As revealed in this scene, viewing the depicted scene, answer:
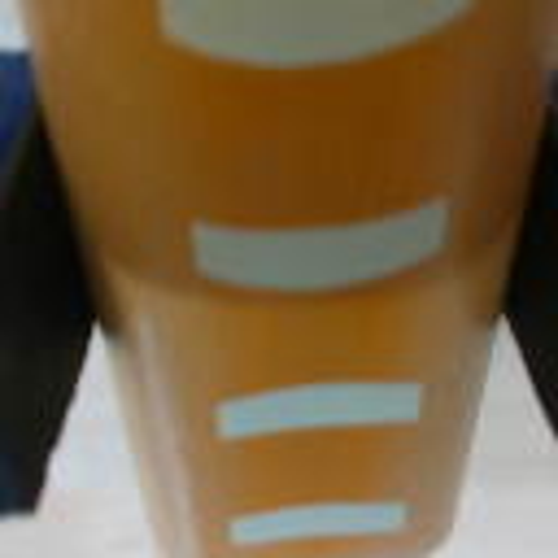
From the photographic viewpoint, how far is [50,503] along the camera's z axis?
0.376 ft

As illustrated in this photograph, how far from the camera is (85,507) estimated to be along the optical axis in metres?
0.115
